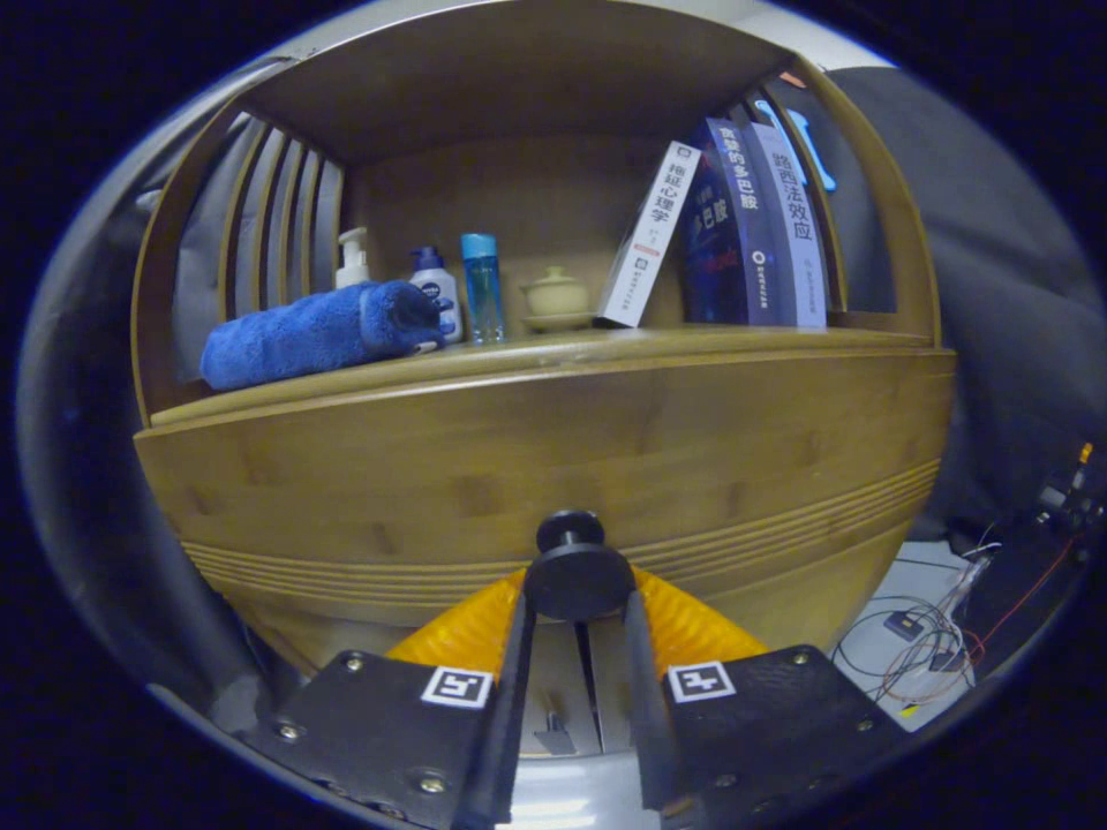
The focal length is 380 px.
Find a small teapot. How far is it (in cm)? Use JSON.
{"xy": [556, 295], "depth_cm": 36.6}
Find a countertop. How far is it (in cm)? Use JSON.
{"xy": [708, 341], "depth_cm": 14.4}
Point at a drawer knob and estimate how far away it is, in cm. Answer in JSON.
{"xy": [577, 572], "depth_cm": 11.7}
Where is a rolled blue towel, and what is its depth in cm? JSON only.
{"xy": [316, 331], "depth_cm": 17.5}
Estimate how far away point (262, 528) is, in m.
0.137
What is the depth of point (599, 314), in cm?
36.5
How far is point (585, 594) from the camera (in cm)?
11.8
